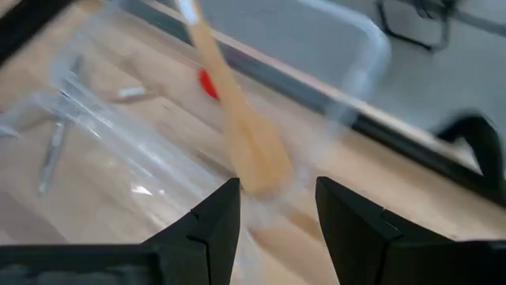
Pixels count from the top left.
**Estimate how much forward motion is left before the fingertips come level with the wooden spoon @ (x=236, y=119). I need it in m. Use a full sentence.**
Ignoring sideways offset, the wooden spoon @ (x=236, y=119) is ahead of the fingertips along the tool axis by 0.17 m.

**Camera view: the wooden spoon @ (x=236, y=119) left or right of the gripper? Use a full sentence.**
The wooden spoon @ (x=236, y=119) lies to the gripper's left.

